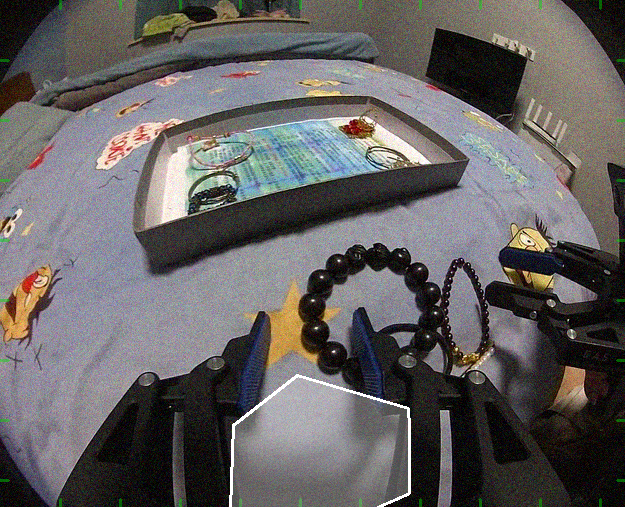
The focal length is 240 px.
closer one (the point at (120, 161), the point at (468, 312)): the point at (468, 312)
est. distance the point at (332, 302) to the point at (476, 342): 10.5 cm
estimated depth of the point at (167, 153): 22.6 cm
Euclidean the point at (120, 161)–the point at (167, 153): 8.7 cm
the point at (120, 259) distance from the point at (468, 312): 25.6 cm
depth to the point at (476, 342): 12.9 cm
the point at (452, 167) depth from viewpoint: 18.6 cm
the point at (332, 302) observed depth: 13.6 cm
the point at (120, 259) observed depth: 14.1 cm
